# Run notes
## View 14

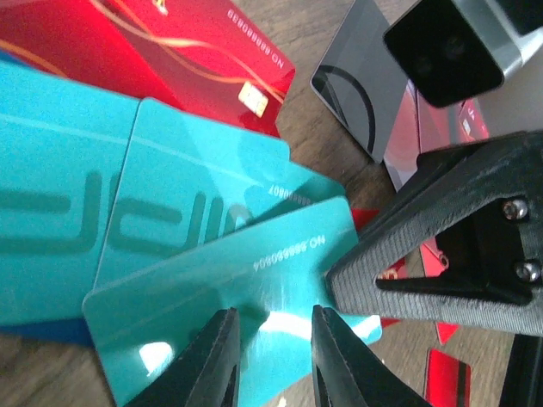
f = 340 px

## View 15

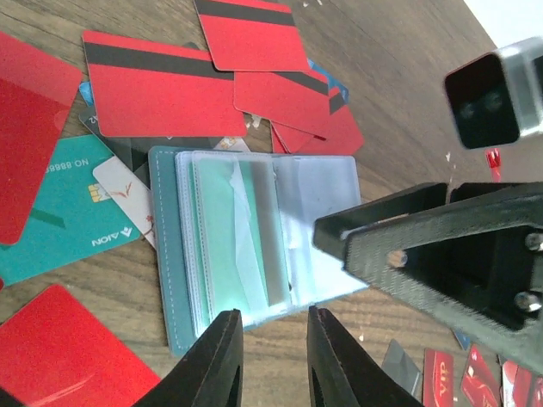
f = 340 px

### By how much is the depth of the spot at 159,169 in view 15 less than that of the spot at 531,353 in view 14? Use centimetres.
9.1 centimetres.

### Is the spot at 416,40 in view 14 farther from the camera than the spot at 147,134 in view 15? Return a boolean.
False

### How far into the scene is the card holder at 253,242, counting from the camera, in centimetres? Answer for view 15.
19.3 centimetres.

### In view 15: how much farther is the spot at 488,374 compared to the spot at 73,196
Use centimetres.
22.2 centimetres.

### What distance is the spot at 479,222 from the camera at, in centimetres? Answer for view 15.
11.5 centimetres.

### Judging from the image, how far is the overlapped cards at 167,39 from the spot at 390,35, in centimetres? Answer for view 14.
9.3 centimetres.

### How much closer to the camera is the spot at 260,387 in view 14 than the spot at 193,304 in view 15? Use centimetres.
6.4 centimetres.

